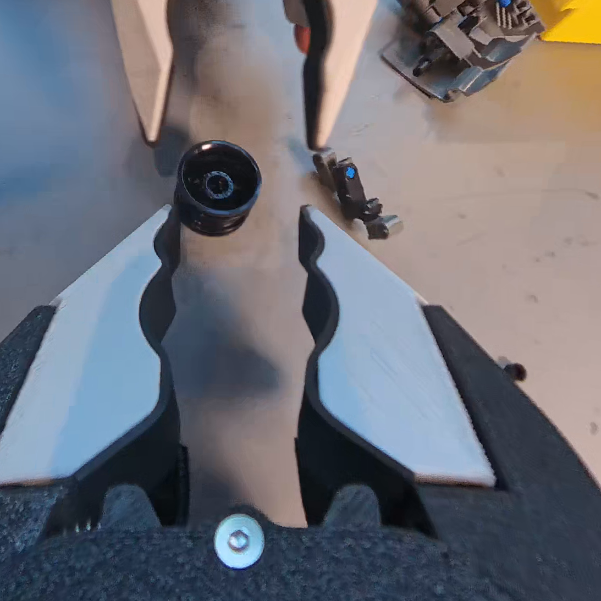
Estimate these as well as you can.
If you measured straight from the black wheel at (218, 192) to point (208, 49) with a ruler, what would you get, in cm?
Roughly 8.1 centimeters.
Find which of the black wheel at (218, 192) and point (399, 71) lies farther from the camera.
My answer is point (399, 71).
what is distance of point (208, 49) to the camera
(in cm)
Its depth is about 18.7 centimeters.
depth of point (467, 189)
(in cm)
It's roughly 21.5 centimeters from the lens.
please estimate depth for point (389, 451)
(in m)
About 0.070 meters from the camera.
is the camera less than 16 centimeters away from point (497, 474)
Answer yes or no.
yes
